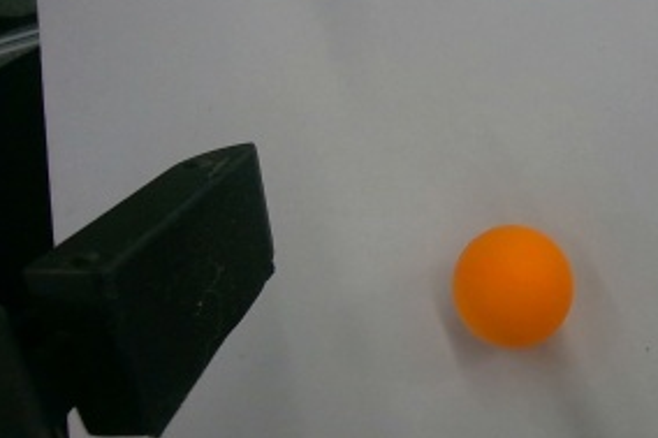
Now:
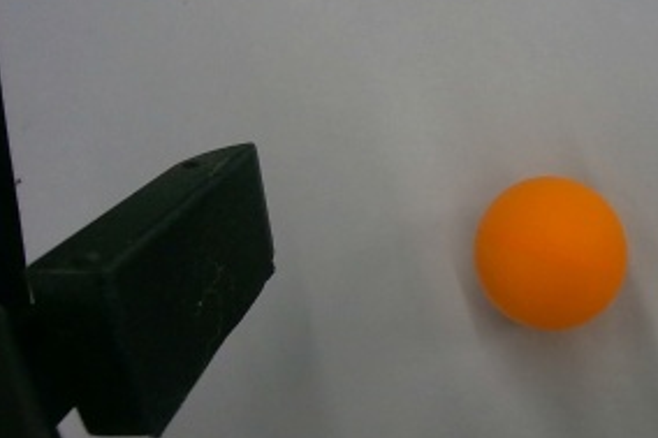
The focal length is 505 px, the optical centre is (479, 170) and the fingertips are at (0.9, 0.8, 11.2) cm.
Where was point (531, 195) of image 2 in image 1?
[498, 238]
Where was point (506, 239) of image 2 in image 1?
[478, 272]
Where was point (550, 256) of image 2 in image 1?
[513, 282]
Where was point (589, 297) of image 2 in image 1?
[545, 316]
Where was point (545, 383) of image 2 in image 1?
[514, 402]
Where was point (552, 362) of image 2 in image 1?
[517, 383]
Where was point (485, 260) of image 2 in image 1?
[461, 290]
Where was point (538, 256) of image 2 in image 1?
[504, 282]
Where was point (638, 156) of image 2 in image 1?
[583, 211]
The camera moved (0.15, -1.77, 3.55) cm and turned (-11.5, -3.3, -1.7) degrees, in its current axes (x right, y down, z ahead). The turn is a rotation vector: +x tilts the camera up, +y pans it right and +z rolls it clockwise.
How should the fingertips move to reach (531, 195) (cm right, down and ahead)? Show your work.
Same point in image 1: (498, 238)
Lens distortion: small
Corrected for the turn = (498, 238) rotated by (11.5, 3.3, 1.7) degrees = (527, 137)
Disparity in y = 137 - 195 = -58 px
Pixels from centre = 137 - 170 = -33 px
Depth = (focal length · move down - pixels from centre · move ahead) / disparity = (505 · (-1.77) - (-33) · 3.55) / (-58) = (-893.85 - (-117.15)) / (-58) = -776.7 / (-58) = 13.4 cm
Right of the camera = (x - centre x) · depth / focal length = (531 - 479) · 13.4 / 505 = 1.4 cm
Down from the camera = (y - centre y) · depth / focal length = (195 - 170) · 13.4 / 505 = 0.7 cm
Offset = (right, down, depth) - fingertips = (1.4, 0.7, 13.4) - (0.9, 0.8, 11.2) = (0.5, -0.1, 2.2) cm
If I closed now, would that point be between the fingertips? no
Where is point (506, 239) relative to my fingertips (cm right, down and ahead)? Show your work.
Same point in image 1: (478, 272)
Lens distortion: small
Corrected for the turn = (478, 272) rotated by (11.5, 3.3, 1.7) degrees = (505, 170)
Disparity in y = 170 - 239 = -69 px
Pixels from centre = 170 - 170 = 0 px
Depth = (focal length · move down - pixels from centre · move ahead) / disparity = (505 · (-1.77) - 0 · 3.55) / (-69) = (-893.85 - 0) / (-69) = -893.85 / (-69) = 13.0 cm
Right of the camera = (x - centre x) · depth / focal length = (506 - 479) · 13.0 / 505 = 0.7 cm
Down from the camera = (y - centre y) · depth / focal length = (239 - 170) · 13.0 / 505 = 1.8 cm
Offset = (right, down, depth) - fingertips = (0.7, 1.8, 13.0) - (0.9, 0.8, 11.2) = (-0.2, 1.0, 1.8) cm
If I closed now, would that point be between the fingertips? maybe
